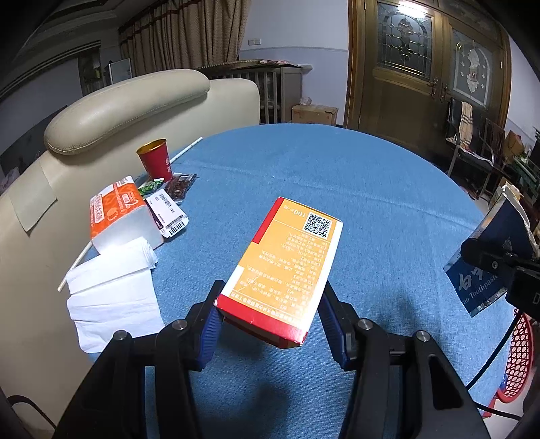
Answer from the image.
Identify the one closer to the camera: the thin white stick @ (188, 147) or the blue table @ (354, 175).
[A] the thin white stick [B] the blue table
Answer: [B] the blue table
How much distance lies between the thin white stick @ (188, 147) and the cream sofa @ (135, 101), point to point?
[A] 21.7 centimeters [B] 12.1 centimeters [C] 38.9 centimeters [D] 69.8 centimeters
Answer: [A] 21.7 centimeters
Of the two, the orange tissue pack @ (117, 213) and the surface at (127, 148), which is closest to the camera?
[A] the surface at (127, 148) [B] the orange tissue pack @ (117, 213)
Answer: [B] the orange tissue pack @ (117, 213)
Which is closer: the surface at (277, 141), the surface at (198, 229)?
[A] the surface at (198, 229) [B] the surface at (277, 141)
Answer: [A] the surface at (198, 229)
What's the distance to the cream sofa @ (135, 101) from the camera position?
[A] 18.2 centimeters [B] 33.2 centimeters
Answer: [B] 33.2 centimeters
